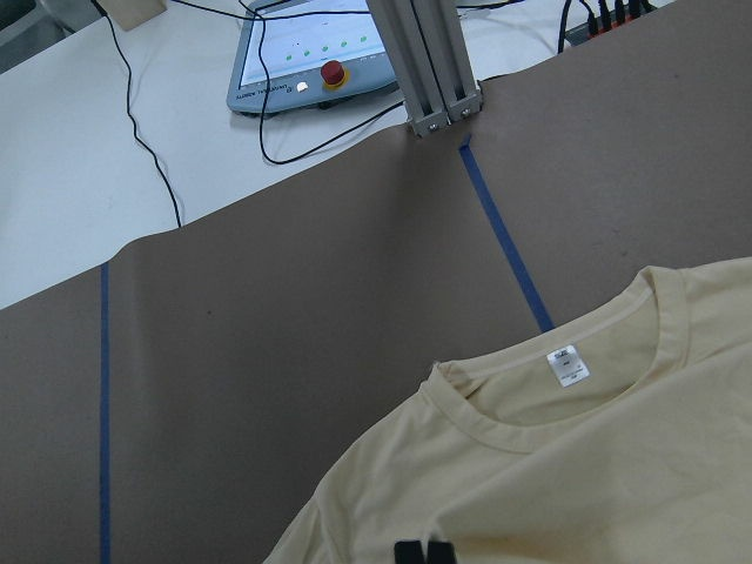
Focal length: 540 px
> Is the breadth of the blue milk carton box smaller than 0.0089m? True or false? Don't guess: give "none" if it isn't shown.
none
